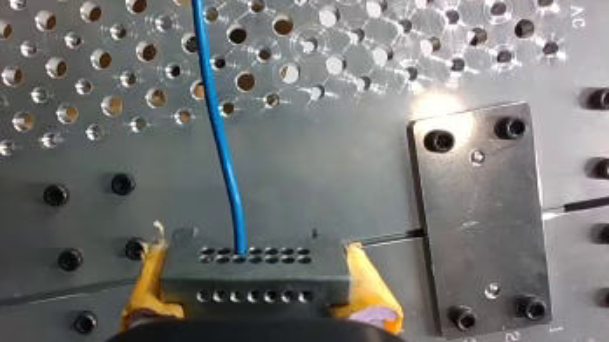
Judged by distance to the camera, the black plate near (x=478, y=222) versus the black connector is farther.
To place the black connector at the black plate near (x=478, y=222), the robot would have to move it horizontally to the right in the image.
